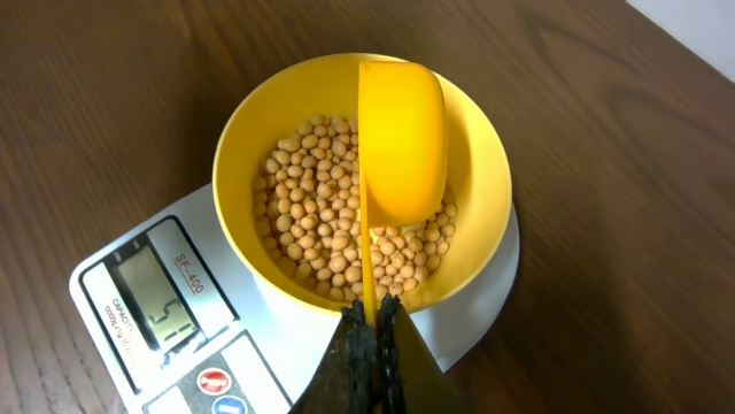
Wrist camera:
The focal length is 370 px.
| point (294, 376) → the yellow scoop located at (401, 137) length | 122 mm |
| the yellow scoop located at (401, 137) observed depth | 119 mm |
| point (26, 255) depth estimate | 202 mm |
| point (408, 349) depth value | 70 mm |
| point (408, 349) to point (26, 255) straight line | 233 mm |
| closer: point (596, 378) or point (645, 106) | Point (596, 378) |
